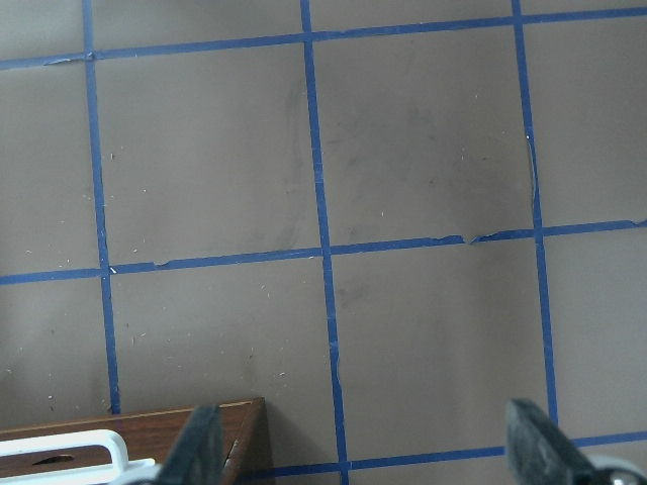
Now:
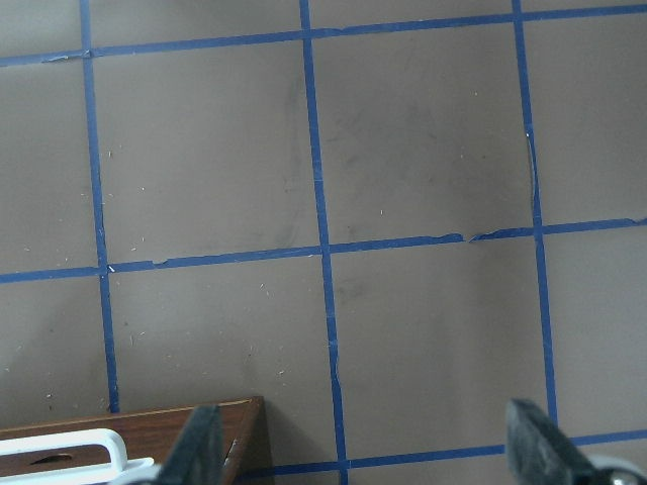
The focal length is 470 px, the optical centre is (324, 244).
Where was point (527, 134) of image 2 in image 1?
[527, 136]
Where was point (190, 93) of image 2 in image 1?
[192, 95]
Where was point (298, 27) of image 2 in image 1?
[299, 30]
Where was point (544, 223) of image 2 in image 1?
[544, 225]
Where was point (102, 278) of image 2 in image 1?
[104, 279]
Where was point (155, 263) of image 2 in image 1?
[156, 264]
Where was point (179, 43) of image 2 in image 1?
[181, 46]
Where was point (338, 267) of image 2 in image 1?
[339, 269]
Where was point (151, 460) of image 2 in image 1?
[152, 460]
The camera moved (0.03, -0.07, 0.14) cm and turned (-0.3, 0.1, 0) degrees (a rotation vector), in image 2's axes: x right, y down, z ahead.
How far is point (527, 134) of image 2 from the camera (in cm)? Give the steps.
Same point in image 1: (527, 136)
Lens distortion: small
With the camera's turn undone = (527, 136) rotated by (0.3, -0.1, 0) degrees = (526, 133)
Parallax in x = 526 - 527 = -1 px, too small to triangulate
Estimated depth: about 52.2 cm
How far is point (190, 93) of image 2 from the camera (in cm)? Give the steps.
Same point in image 1: (192, 95)
Lens distortion: small
With the camera's turn undone = (192, 95) rotated by (0.3, -0.1, 0) degrees = (191, 92)
Parallax in x = 191 - 190 = 1 px, too small to triangulate
Estimated depth: about 51.5 cm
